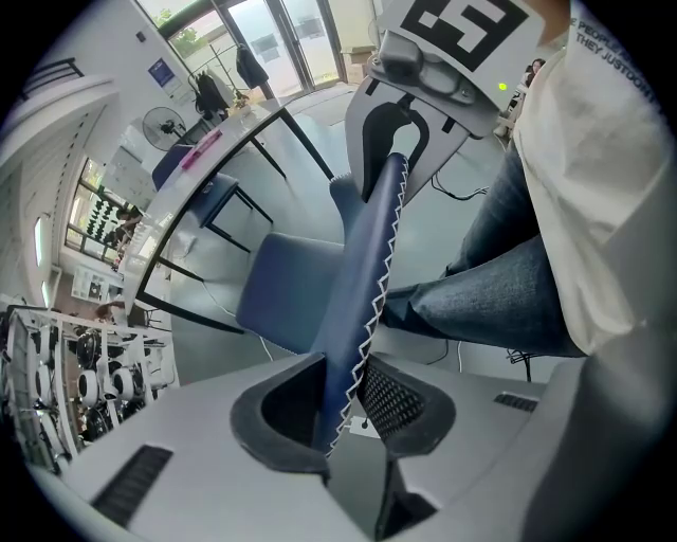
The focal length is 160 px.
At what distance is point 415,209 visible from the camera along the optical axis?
101.4 cm

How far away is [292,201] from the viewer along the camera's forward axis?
127.3 cm

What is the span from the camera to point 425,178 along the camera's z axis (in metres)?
0.12

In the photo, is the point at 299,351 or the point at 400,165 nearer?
the point at 400,165

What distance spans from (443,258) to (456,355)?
577mm

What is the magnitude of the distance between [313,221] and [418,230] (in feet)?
2.45

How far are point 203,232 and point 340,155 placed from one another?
1.70 m

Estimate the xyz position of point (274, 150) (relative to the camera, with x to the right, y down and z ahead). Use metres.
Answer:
(-0.788, -1.536, 1.634)

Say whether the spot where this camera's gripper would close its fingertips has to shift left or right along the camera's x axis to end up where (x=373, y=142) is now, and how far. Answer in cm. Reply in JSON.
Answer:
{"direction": "right", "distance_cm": 2.5}

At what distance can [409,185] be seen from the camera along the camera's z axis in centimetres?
13.1

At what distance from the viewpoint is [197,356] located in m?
1.06

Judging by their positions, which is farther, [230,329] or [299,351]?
[230,329]

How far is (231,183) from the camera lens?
0.85 m

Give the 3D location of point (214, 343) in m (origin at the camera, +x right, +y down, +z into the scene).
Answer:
(-1.016, 0.580, 1.062)

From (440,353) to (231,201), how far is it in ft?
7.48

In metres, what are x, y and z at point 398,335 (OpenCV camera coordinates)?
(0.338, 0.344, 0.825)

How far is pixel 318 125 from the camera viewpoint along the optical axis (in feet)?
5.20

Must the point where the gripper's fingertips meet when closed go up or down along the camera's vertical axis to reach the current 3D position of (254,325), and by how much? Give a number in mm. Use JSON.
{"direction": "down", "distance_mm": 140}

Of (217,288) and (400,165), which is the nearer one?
(400,165)

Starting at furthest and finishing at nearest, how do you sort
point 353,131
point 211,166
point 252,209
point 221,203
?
point 252,209, point 221,203, point 211,166, point 353,131

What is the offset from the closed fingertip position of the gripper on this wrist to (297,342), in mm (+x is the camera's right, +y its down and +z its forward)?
(-136, 169, 371)

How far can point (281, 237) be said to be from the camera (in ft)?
2.03

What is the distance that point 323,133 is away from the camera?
4.918 ft

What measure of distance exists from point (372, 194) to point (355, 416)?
3.477ft

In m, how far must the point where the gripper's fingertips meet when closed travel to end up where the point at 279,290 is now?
0.49

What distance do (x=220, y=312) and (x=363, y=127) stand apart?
1.49 m

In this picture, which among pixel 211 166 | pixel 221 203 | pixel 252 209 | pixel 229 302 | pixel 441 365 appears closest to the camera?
pixel 211 166
